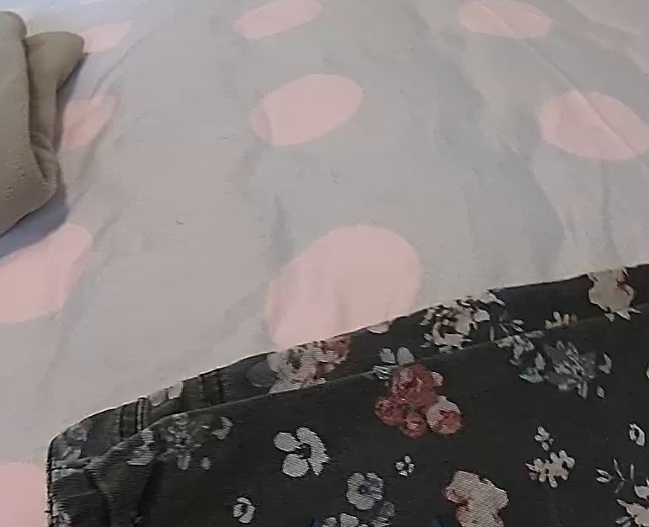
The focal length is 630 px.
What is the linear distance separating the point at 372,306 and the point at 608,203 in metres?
0.15

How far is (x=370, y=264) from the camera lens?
313 mm

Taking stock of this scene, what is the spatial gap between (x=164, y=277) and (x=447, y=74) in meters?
0.24

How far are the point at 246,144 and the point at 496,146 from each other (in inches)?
6.03

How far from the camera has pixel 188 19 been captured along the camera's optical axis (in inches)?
21.46

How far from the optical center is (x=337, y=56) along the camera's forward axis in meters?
0.46

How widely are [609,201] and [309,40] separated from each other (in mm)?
268

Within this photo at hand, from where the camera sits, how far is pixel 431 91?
16.11 inches

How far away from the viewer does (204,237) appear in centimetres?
34.4

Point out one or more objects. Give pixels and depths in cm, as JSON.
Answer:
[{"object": "dotted bedspread", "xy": [375, 174], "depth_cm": 35.9}]

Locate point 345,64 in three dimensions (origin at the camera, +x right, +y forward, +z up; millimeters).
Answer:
(13, 446, 146)

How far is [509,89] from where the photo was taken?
403 millimetres

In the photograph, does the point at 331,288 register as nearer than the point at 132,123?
Yes

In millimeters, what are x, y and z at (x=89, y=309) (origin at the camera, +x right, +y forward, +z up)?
(-125, 320, -20)

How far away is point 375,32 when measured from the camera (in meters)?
0.47

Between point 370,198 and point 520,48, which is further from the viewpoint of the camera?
point 520,48

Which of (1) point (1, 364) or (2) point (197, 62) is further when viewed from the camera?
(2) point (197, 62)

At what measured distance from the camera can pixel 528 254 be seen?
305 mm
